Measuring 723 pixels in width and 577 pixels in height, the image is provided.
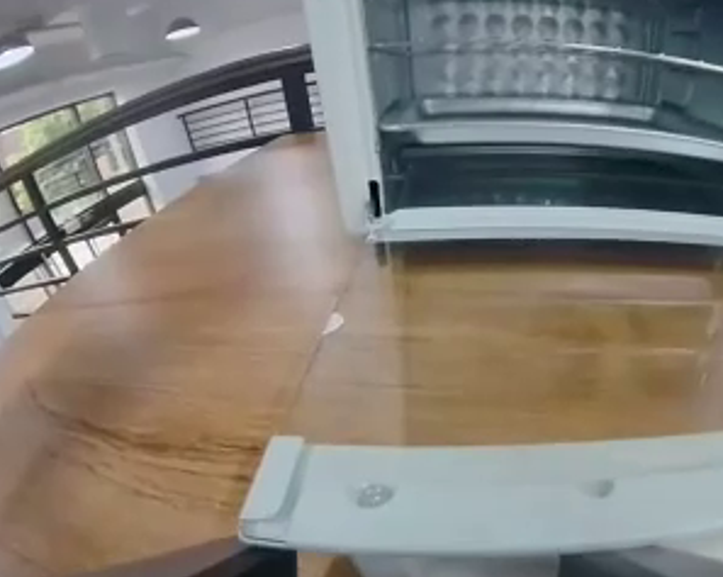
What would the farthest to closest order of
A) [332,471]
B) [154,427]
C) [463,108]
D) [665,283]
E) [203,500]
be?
[463,108], [665,283], [154,427], [203,500], [332,471]

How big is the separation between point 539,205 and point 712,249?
0.549 feet

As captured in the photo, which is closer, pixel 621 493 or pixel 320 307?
pixel 621 493

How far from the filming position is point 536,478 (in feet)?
0.222

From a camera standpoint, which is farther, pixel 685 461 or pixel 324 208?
pixel 324 208

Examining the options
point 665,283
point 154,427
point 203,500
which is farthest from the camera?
point 665,283

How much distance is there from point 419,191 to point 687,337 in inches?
7.86

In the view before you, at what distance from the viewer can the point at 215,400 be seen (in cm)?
18.3

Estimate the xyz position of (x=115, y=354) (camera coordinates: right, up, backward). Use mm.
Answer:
(-175, -40, -240)

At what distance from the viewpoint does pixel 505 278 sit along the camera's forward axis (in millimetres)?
230

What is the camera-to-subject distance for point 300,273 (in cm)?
28.0

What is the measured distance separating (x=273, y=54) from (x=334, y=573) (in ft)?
3.749

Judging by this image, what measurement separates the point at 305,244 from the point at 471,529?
0.933 feet

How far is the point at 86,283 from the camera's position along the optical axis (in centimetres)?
36.7

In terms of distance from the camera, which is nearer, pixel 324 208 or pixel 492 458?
pixel 492 458

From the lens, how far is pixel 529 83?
0.392 meters

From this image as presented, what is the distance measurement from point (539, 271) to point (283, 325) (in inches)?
6.72

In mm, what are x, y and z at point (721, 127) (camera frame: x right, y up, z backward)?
(318, 167, -238)

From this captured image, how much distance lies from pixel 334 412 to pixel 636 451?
0.124 metres

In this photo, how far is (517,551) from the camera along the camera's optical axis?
5.6cm

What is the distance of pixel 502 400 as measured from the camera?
0.486 feet

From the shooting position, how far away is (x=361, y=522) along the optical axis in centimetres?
6.9

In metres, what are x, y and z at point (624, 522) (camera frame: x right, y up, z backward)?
(0.054, -0.047, -0.054)
